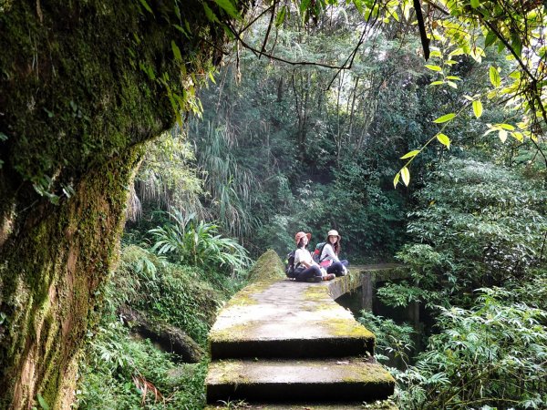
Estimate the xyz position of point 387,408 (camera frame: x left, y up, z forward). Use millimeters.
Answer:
(-707, -1269, 2486)

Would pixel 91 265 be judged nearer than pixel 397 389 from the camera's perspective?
Yes

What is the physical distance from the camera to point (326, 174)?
40.8 feet

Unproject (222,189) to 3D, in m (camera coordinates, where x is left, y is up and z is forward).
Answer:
(1.17, 0.37, 9.23)

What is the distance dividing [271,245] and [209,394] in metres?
7.63

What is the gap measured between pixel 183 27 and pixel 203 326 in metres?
4.98

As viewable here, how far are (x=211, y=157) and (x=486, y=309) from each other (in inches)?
256

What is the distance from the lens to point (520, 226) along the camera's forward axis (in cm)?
715

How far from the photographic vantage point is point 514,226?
7.18m

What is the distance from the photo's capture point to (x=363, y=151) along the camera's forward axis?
478 inches

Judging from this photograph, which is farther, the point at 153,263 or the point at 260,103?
the point at 260,103

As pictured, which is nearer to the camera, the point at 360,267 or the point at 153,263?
the point at 153,263

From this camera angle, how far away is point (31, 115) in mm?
891

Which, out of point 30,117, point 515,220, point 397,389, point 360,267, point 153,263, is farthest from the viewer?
point 360,267

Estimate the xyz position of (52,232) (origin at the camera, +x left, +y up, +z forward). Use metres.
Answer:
(0.68, -0.09, 1.22)

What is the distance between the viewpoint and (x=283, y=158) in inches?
451

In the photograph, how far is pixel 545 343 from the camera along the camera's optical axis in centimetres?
410

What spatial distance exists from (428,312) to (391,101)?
232 inches

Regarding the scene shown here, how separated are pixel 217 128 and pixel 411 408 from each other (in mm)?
7099

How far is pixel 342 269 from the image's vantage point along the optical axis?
7305 millimetres

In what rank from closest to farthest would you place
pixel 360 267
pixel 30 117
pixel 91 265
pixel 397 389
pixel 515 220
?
pixel 30 117 < pixel 91 265 < pixel 397 389 < pixel 515 220 < pixel 360 267

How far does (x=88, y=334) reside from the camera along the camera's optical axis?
202 centimetres

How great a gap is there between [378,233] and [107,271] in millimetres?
10604
